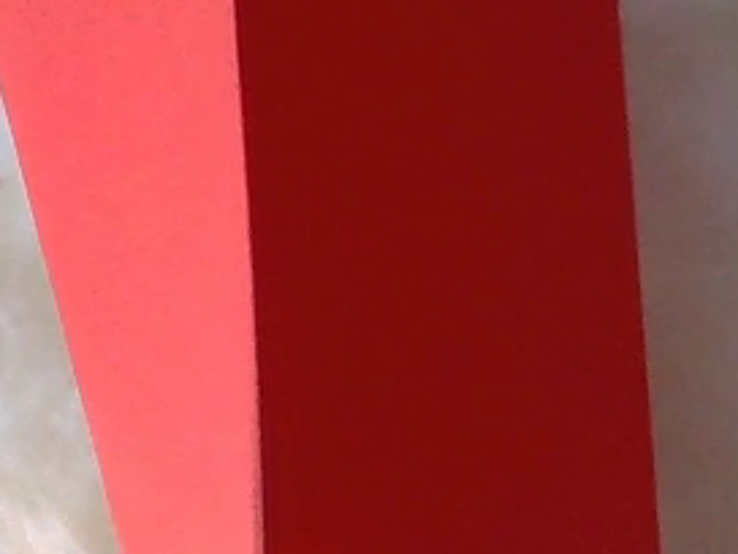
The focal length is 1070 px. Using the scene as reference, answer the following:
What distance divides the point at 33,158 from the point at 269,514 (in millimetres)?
78

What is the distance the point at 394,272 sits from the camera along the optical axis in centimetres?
9.4

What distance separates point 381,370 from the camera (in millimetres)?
96

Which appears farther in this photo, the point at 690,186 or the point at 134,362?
the point at 134,362

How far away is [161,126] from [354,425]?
0.168 ft

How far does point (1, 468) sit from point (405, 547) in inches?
4.93

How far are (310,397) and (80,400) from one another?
8.2 centimetres

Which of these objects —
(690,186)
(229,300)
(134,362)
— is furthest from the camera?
(134,362)

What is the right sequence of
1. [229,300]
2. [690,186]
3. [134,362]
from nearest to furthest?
1. [690,186]
2. [229,300]
3. [134,362]

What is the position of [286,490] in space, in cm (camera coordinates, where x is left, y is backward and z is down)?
(0.8, -9.8, 2.0)

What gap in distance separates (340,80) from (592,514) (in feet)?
0.146

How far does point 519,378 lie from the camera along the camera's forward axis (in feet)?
0.312

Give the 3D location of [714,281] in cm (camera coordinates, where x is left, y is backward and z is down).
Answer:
(-2.7, -8.8, 0.1)

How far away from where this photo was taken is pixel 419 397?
0.096 m

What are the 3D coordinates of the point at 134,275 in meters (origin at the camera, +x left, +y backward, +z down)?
(0.032, -0.144, 0.000)

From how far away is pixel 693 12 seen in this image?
83mm

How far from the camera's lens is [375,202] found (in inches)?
3.67

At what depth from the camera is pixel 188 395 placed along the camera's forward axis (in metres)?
0.144

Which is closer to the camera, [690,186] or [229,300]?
[690,186]

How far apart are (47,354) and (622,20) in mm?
114

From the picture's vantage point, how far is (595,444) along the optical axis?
0.315ft

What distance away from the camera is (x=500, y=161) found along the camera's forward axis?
0.092 meters
